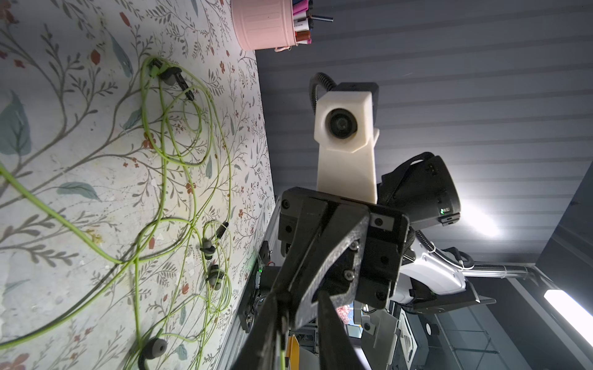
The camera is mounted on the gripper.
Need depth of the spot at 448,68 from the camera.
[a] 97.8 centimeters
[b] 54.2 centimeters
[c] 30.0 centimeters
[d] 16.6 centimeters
b

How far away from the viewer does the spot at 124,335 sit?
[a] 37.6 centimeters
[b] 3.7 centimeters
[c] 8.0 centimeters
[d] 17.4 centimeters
d

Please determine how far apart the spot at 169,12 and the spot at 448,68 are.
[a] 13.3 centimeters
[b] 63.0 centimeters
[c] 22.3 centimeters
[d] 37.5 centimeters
b

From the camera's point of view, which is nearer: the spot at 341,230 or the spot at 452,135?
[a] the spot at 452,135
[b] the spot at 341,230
b

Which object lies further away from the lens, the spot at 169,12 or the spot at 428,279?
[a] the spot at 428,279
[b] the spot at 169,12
a

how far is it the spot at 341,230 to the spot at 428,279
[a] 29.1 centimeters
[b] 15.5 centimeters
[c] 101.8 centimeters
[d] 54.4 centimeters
a

